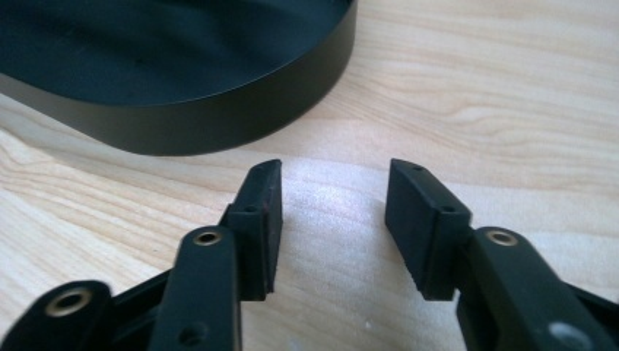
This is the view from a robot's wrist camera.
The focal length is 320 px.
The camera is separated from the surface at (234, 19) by 16.5 cm.
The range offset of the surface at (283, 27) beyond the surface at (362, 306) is 6.4 cm.
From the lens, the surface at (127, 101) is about 14.1 cm away.
